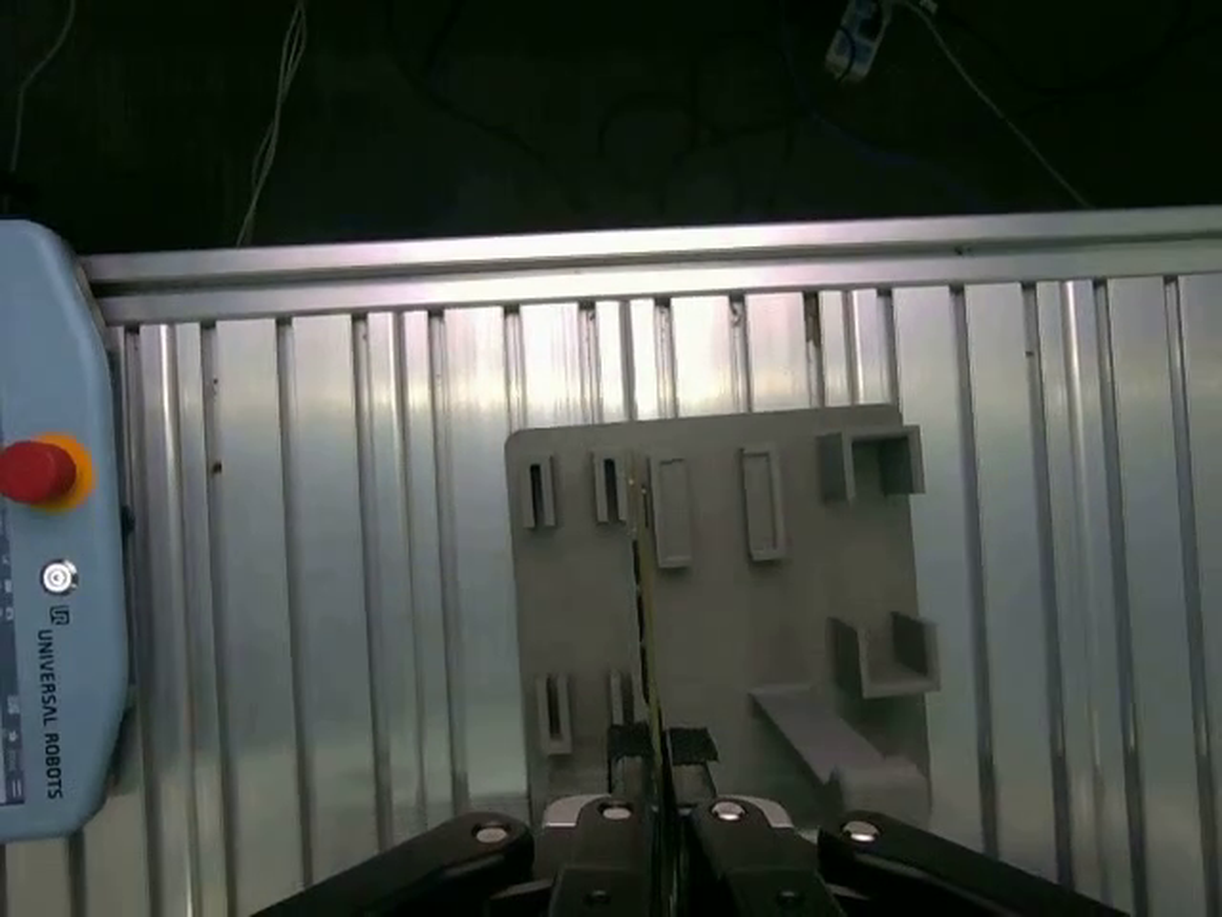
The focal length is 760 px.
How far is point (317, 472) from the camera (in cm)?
39.3
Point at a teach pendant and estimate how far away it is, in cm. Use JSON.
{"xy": [48, 633], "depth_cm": 35.3}
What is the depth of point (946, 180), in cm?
121.4
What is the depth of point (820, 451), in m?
0.39
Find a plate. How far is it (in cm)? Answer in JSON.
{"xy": [802, 575], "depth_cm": 38.9}
